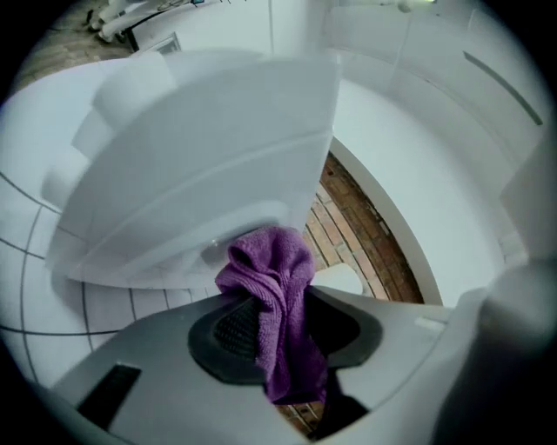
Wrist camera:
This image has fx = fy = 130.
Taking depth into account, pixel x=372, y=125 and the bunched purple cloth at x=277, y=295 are 1.023 meters apart.
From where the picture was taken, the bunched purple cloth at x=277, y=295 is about 0.080 meters away.
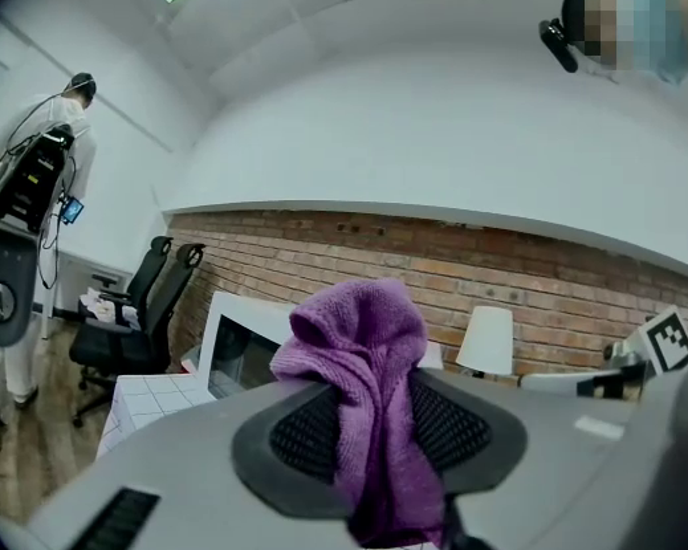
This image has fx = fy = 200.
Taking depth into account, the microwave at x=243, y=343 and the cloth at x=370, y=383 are 0.307 meters apart.
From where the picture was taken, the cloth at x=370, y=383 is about 0.093 meters away.
